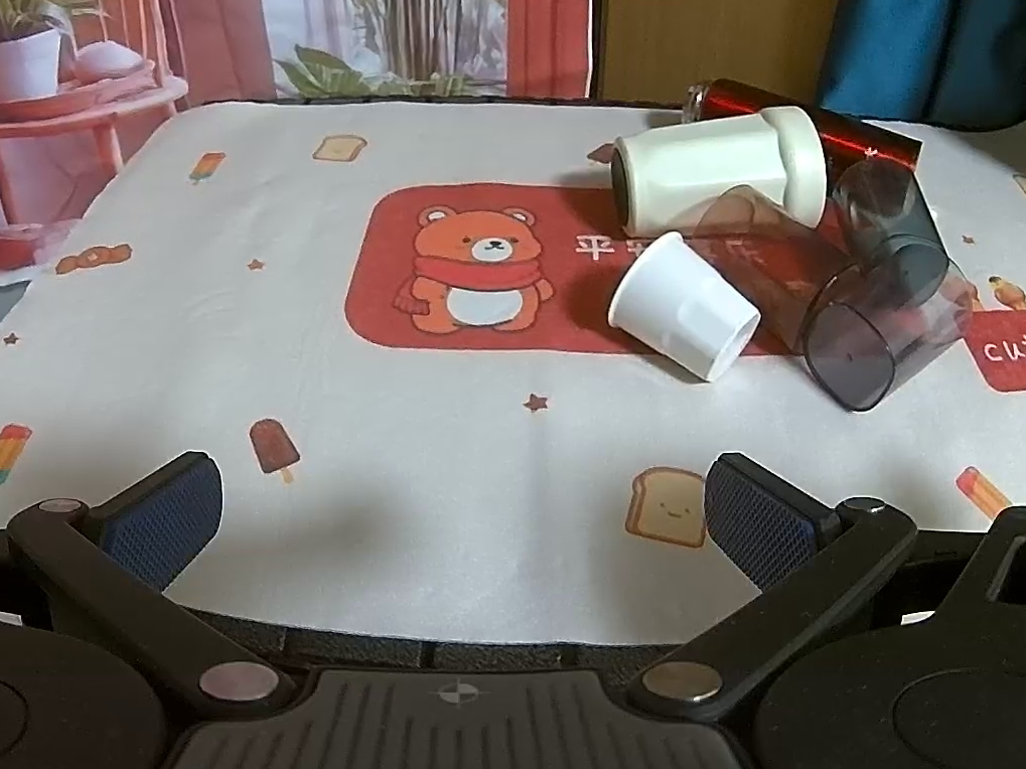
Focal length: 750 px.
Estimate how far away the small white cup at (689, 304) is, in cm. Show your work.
Real span: about 5.4 cm
Edge pixels: (656, 351), (714, 269)
Span in the image = sqrt((714 - 656)^2 + (351 - 269)^2) = 100 px
Distance from the camera = focal length * real span / span in the image = 750 * 5.4 / 100 = 40.5 cm
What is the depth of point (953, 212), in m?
0.520
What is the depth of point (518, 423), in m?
0.381
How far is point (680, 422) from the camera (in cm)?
37.7
